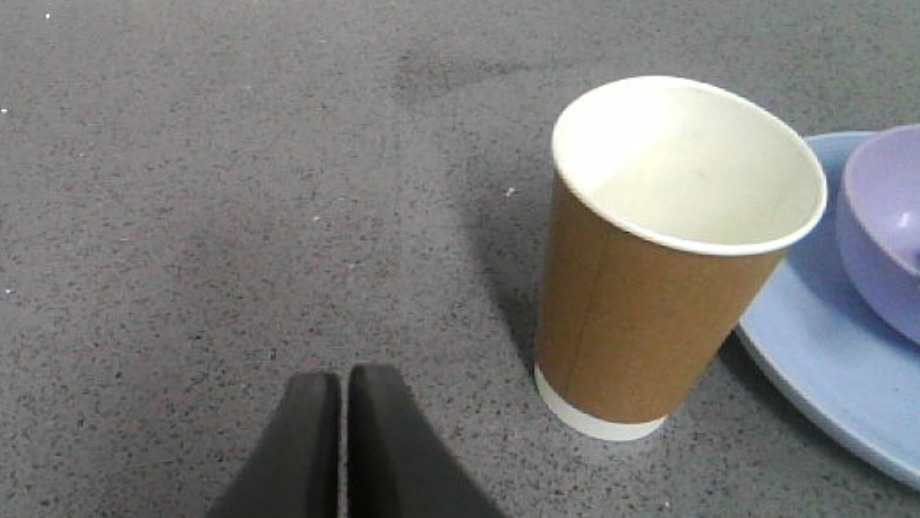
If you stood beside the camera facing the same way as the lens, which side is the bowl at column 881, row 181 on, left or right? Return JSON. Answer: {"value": "right"}
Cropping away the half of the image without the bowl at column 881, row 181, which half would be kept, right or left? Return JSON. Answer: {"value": "right"}
